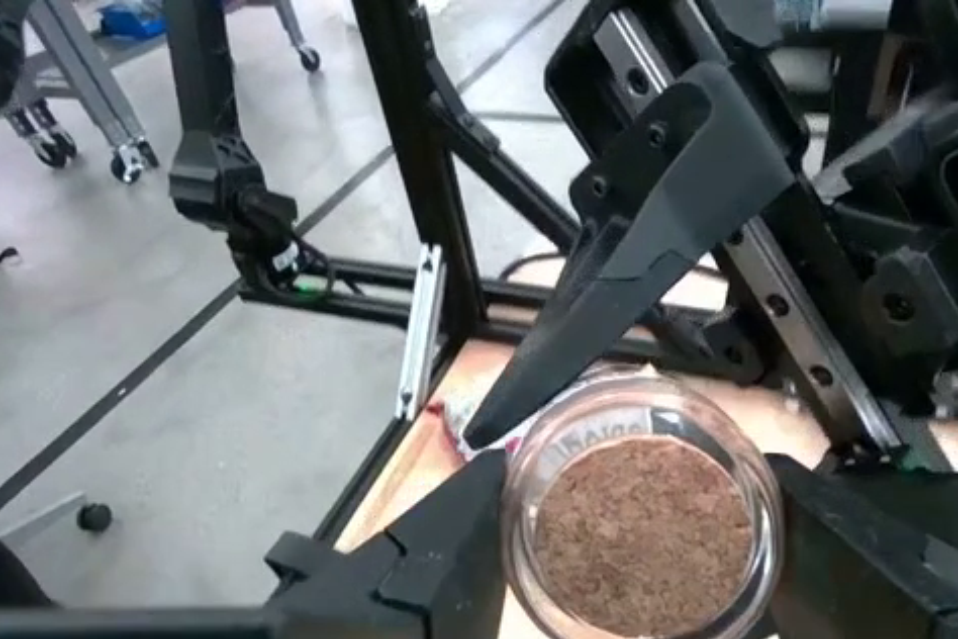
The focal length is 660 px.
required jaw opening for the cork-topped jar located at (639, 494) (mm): 39
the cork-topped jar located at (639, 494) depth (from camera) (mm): 85
